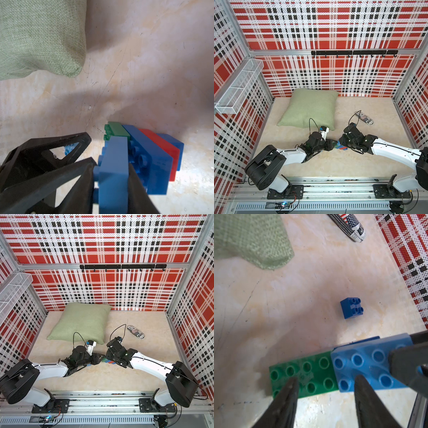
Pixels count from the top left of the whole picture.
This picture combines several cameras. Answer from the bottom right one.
Before the grasp: does the loose dark blue square brick at 352,307 fit within a 3 inches grip aperture?

yep

Distance of the loose dark blue square brick at 352,307 from the lens, in inches?

9.2 inches

